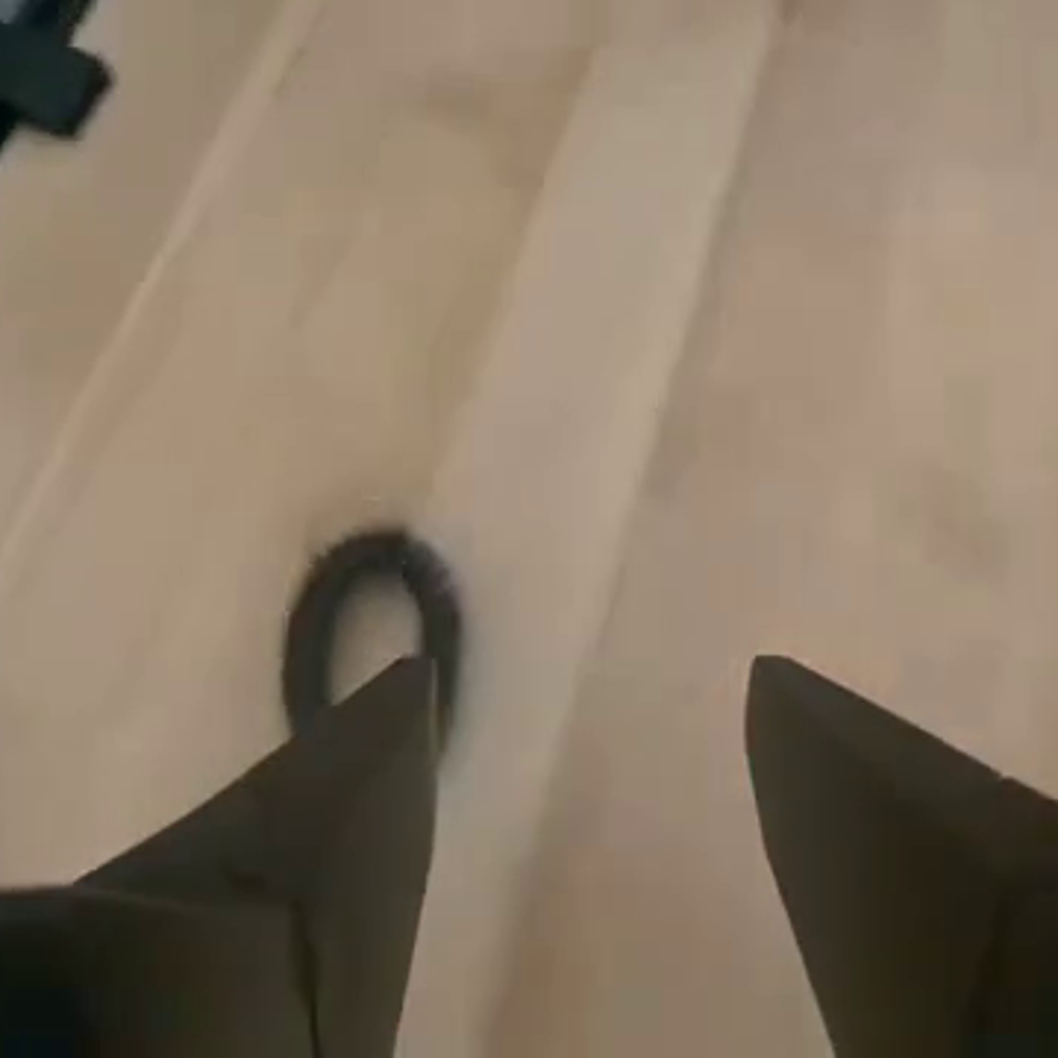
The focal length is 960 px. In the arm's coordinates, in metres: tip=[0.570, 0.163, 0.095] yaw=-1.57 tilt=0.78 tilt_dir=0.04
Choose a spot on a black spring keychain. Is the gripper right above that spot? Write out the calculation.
Black spring keychain: at (374, 556)
Spot straight below the gripper: (582, 811)
Gap right in the picture ~ -0.045 m
Gap up in the picture ~ 0.053 m
Picture right, in the arm's axes = (cos(yaw), sin(yaw)) = (cos(-1.57), sin(-1.57)) = (0.001, -1.000)
Picture up, in the arm's axes = (-sin(yaw), cos(yaw)) = (1.000, 0.001)
Move = gap right * picture right + gap up * picture up = -0.045 * (0.001, -1.000) + 0.053 * (1.000, 0.001) = (0.053, 0.045) m
Goal = tip + move = (0.570, 0.163) + (0.053, 0.045) = (0.623, 0.208) m
Length of the move = sqrt(0.053**2 + 0.045**2) = 0.070 m
Lined up (within 0.02 m)? 0.070 >= 0.02, so no
